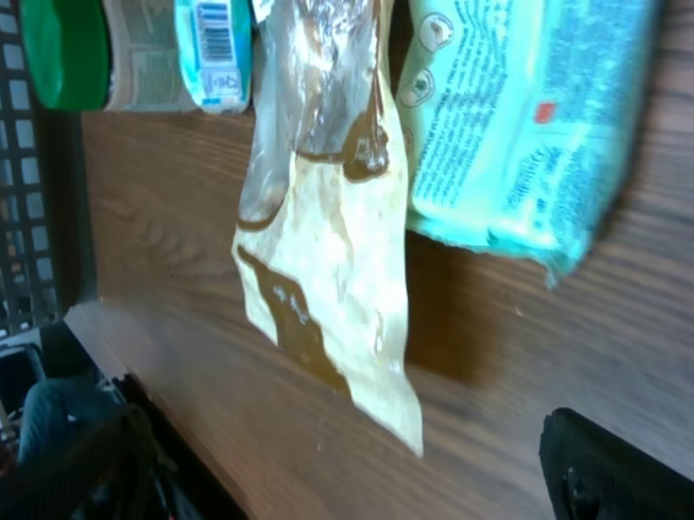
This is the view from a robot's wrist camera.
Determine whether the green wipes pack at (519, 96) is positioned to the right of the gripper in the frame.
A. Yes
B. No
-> A
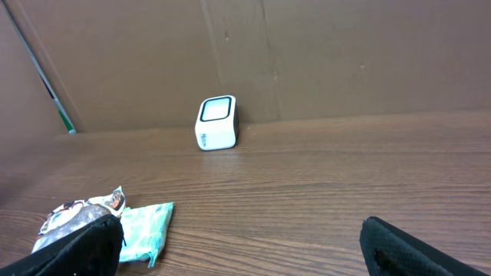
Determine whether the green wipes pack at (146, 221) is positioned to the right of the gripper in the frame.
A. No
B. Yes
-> A
